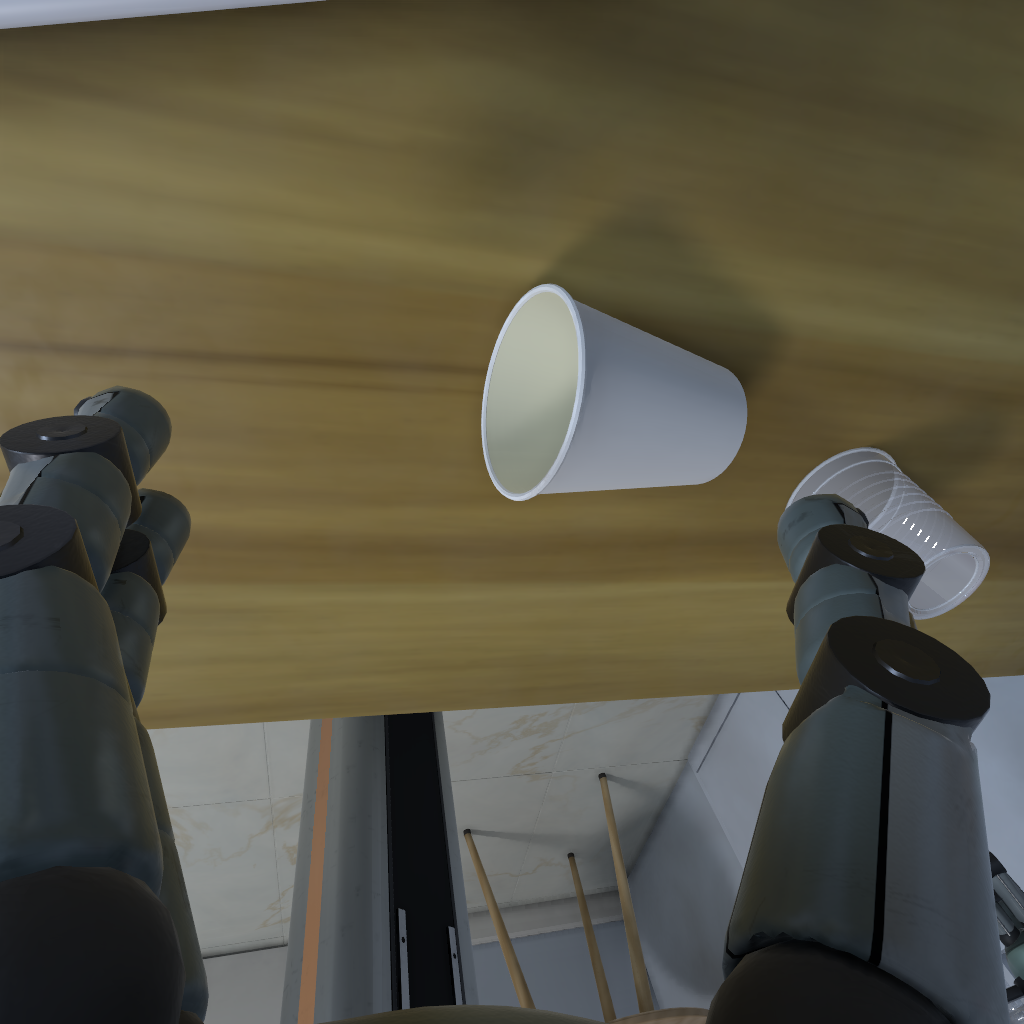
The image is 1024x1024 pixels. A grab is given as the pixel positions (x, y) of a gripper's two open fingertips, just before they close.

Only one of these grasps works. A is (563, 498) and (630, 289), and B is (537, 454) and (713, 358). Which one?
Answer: A

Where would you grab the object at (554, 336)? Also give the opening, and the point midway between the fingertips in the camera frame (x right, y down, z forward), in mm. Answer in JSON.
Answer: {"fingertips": [[592, 491], [662, 307]], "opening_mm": 76, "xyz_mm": [43, -40, 222]}

